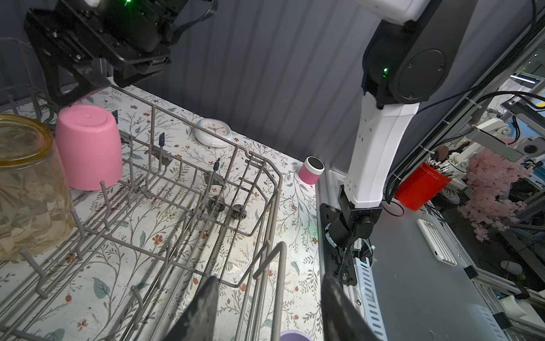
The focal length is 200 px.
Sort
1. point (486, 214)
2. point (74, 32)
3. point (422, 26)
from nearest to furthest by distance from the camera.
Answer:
point (74, 32) < point (422, 26) < point (486, 214)

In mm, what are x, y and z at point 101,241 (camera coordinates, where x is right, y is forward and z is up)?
(-264, 307, -103)

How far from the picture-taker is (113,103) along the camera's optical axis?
0.535m

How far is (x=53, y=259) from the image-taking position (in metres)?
0.269

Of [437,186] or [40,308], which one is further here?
[437,186]

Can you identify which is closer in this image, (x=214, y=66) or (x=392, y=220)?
(x=214, y=66)

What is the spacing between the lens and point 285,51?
563 mm

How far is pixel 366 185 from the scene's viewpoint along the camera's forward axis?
366 mm

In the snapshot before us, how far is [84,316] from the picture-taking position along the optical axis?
24.5cm

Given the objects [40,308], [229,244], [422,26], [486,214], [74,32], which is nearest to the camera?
[74,32]

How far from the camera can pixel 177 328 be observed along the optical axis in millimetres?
63

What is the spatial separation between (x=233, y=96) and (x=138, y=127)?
0.286 meters

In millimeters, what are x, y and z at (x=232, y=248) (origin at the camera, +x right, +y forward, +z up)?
(-76, 382, -139)

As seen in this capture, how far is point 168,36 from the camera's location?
0.799 feet

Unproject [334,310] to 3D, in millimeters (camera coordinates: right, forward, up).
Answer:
(22, 73, -47)

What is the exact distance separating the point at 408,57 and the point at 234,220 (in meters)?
0.376

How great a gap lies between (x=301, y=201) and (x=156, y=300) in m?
0.377

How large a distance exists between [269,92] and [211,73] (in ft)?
0.616

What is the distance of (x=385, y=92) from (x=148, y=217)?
1.385 ft

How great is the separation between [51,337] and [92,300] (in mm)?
42

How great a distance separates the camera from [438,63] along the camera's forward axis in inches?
9.17

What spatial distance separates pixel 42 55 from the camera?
186mm

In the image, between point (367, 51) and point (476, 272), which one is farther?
point (476, 272)
